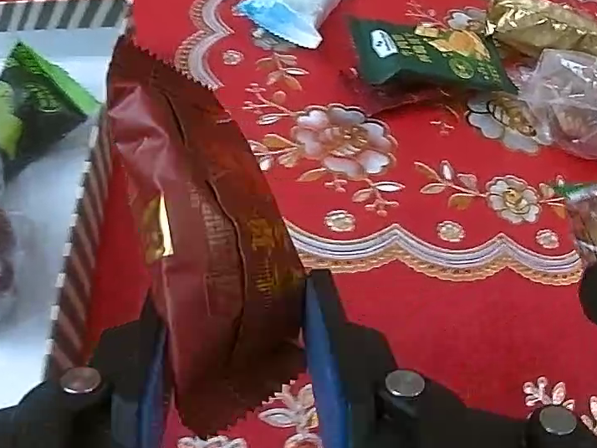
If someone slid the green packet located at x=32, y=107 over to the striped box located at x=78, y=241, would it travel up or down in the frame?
down
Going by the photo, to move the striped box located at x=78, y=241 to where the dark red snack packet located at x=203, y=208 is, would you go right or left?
right
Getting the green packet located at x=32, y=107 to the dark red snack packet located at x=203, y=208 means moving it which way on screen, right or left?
right
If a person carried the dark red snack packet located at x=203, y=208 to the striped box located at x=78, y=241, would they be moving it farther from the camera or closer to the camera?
farther
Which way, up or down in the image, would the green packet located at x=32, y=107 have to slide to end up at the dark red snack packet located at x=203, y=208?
down
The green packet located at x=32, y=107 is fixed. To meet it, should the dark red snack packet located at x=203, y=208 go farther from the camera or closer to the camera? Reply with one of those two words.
farther
